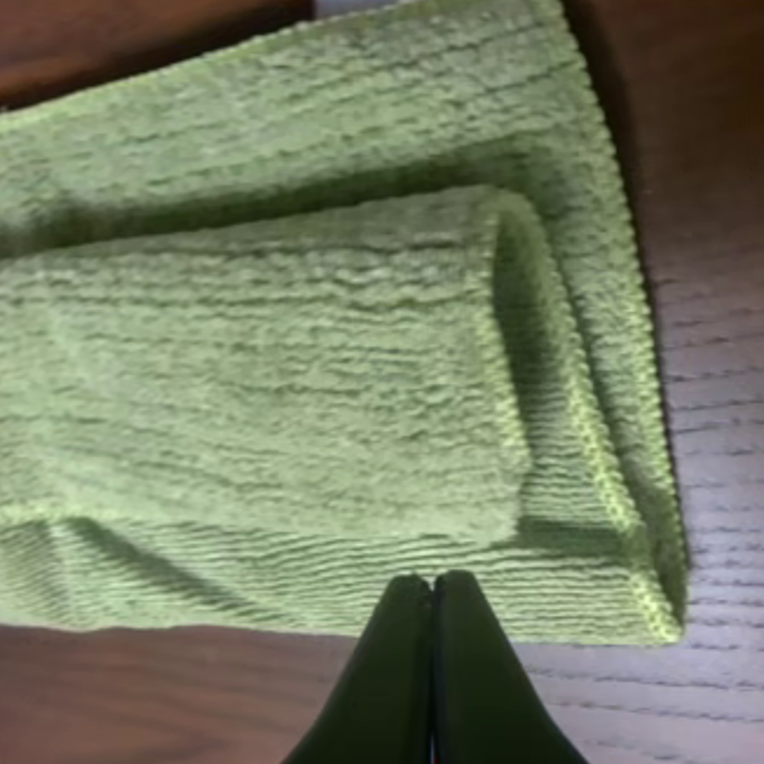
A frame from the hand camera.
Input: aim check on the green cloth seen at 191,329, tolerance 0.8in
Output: no
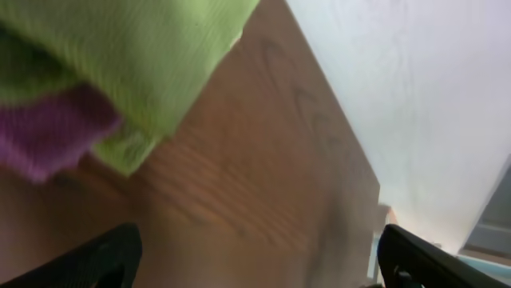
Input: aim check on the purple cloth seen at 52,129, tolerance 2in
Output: no
